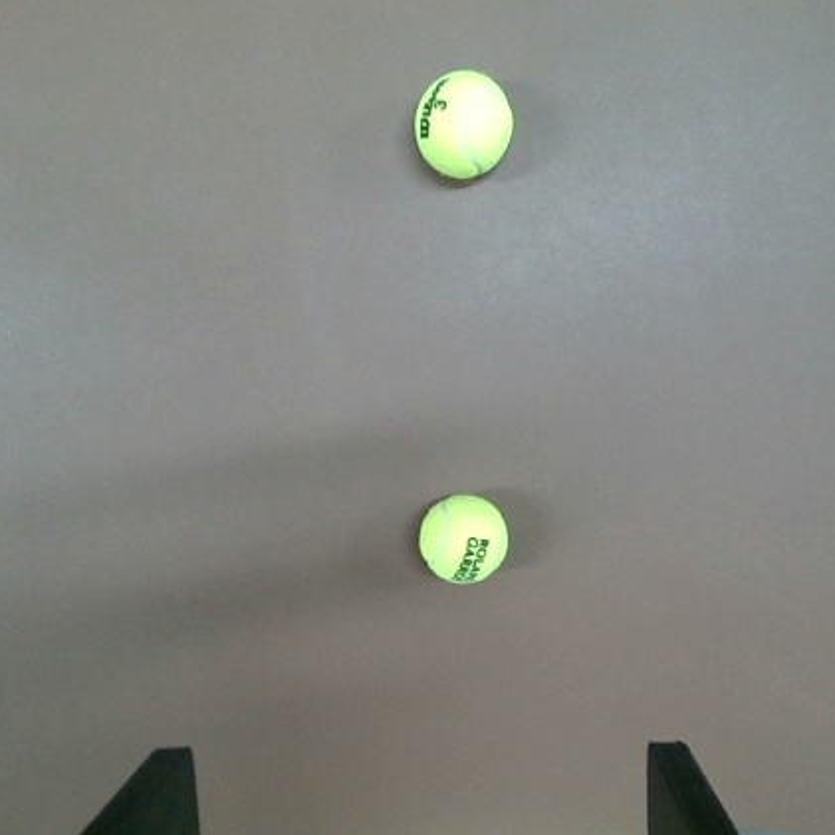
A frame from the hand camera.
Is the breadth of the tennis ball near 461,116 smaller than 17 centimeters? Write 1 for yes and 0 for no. 1
